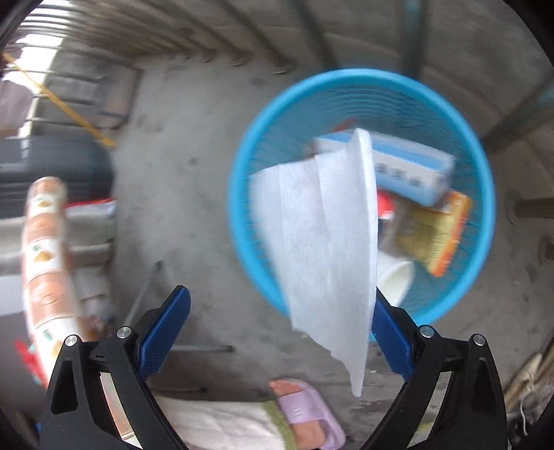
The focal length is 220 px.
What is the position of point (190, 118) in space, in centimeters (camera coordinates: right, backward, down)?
(-25.7, -56.0, -32.1)

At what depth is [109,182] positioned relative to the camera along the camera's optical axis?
855 millimetres

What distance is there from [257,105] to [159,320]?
0.494m

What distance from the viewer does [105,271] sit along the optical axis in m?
0.984

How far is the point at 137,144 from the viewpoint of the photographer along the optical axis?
73.0cm

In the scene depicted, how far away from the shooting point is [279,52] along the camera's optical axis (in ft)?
1.206

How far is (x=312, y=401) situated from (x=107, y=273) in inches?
49.43

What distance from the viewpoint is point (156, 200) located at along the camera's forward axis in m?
0.649

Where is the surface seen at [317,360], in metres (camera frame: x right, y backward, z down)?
(0.092, -0.410, 0.302)

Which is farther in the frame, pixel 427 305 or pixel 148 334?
pixel 427 305

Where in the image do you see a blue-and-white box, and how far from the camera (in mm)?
(409, 168), 125 mm

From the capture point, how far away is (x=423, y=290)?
17.2cm

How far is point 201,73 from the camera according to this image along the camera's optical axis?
543 mm

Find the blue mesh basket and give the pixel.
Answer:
(240, 178)

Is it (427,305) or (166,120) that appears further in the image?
(166,120)

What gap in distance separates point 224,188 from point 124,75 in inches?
37.07

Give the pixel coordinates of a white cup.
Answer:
(395,277)

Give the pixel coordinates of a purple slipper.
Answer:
(307, 414)

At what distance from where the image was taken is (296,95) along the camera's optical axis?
0.607ft

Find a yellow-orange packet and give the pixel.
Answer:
(434, 235)

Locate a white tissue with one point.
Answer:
[325,242]

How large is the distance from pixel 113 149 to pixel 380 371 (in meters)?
1.426
